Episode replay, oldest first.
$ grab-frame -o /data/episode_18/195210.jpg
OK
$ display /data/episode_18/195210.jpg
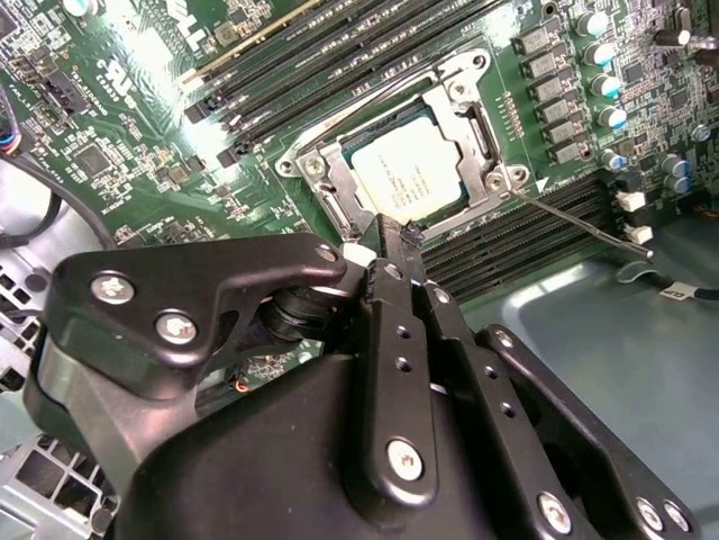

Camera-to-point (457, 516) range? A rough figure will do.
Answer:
7 centimetres
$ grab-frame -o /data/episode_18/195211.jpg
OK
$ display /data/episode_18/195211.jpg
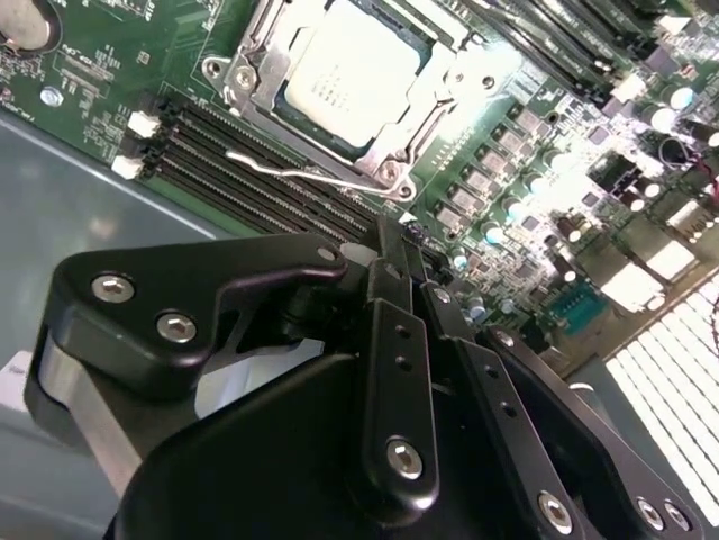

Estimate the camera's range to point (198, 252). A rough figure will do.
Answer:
9 centimetres
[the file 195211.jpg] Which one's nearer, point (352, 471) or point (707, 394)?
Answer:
point (352, 471)
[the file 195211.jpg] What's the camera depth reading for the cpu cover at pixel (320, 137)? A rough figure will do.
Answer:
19 centimetres
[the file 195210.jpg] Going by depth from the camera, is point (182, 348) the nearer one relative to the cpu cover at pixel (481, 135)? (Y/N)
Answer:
Y
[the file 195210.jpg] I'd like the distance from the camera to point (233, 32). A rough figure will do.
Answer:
17 centimetres
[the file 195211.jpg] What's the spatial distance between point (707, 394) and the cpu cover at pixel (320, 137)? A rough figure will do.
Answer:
18 centimetres
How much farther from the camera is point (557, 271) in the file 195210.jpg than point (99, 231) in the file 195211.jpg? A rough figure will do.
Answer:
4 centimetres
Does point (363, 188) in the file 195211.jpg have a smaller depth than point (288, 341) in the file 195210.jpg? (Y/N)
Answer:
N
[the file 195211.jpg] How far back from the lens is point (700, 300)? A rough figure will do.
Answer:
18 centimetres
